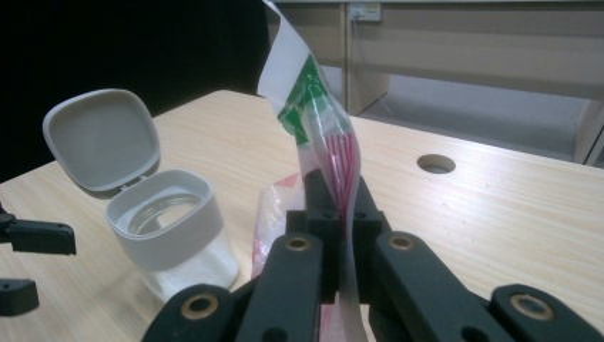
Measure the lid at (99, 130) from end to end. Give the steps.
True size ≈ 7.7 cm
Edge pixels: (82, 96), (126, 184)
Size in the image = √((126 - 82)² + (184 - 96)²) = 98 px
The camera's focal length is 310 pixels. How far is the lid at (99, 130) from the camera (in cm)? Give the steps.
Distance = focal length · true size / size in the image = 310 · 7.7 / 98 = 24.4 cm
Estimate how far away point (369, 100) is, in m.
2.117
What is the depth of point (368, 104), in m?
2.125
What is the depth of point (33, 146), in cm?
70.7
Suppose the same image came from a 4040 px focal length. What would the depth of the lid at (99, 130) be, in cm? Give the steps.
Distance = focal length · true size / size in the image = 4040 · 7.7 / 98 = 317.4 cm
